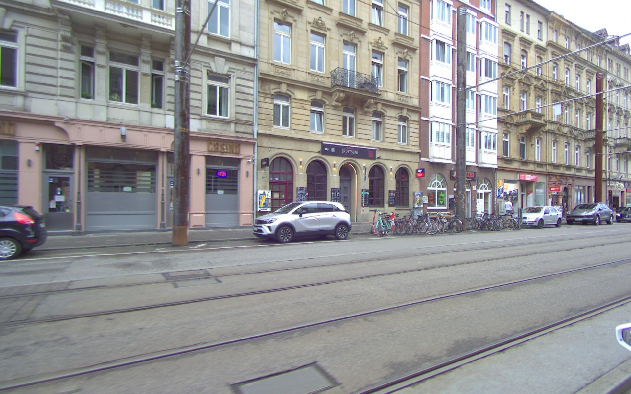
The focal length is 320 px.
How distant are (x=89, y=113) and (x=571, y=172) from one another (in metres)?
40.6

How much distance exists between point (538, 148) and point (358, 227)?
24.7 metres

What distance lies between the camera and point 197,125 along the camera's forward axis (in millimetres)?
14767

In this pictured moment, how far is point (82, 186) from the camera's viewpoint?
42.8ft

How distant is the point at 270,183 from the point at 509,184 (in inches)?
869

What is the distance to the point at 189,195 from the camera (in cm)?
1488

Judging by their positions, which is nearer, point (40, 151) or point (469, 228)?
point (40, 151)

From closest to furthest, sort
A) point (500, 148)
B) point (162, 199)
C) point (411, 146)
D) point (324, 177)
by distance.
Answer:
point (162, 199)
point (324, 177)
point (411, 146)
point (500, 148)

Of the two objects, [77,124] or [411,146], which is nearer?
[77,124]

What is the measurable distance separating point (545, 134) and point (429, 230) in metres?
24.6

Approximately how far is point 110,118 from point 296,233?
877 centimetres

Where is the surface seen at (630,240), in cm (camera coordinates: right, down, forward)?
(1018, 130, 1055)

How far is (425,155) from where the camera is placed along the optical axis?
2278cm

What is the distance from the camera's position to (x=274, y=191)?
17498mm

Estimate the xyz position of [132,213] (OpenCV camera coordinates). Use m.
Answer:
(-7.98, 0.60, 13.96)

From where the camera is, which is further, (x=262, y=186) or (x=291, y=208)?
(x=262, y=186)

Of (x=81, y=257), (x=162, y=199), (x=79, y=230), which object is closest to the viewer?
(x=81, y=257)

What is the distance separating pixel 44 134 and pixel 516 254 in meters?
16.2

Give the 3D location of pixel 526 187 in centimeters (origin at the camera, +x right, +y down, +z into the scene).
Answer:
(1941, -106, 3006)

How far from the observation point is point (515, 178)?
28.6 m

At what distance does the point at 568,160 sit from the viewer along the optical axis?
33.0 meters

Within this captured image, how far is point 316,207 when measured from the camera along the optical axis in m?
12.9

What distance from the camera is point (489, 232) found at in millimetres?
13731
